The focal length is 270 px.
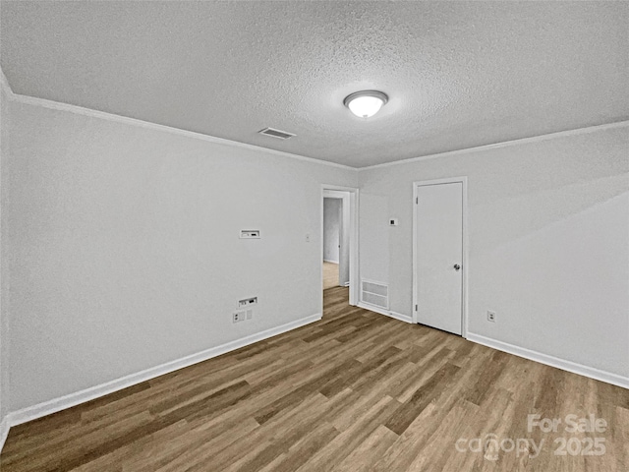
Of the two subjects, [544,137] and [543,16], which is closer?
[543,16]

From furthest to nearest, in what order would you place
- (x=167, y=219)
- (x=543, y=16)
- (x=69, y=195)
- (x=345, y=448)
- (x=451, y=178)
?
(x=451, y=178) > (x=167, y=219) > (x=69, y=195) > (x=345, y=448) > (x=543, y=16)

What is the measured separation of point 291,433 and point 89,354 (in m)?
1.94

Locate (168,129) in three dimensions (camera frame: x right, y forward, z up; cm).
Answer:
(-154, 284, 113)

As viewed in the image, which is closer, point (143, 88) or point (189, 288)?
point (143, 88)

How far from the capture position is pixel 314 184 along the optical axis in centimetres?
433

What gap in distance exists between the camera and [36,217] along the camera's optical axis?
86.1 inches

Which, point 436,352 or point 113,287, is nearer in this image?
point 113,287

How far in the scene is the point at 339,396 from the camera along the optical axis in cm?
248

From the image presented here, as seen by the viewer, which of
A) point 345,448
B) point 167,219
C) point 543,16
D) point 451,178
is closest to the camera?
point 543,16

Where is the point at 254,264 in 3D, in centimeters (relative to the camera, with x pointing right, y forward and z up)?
(-81, 361, -38)

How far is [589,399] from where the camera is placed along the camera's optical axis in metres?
2.44

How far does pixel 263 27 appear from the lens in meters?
1.37

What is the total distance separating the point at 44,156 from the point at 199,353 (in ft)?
7.80

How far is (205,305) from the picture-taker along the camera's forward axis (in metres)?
3.17

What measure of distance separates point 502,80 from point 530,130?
142cm

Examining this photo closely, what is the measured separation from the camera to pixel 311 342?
3.60 metres

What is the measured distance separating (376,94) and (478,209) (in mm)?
2403

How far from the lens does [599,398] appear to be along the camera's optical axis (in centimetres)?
246

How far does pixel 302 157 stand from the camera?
412 centimetres

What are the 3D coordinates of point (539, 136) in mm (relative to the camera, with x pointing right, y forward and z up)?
(2562, 3062, 1138)

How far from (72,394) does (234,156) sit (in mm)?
2828

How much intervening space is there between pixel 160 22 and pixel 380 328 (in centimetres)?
408
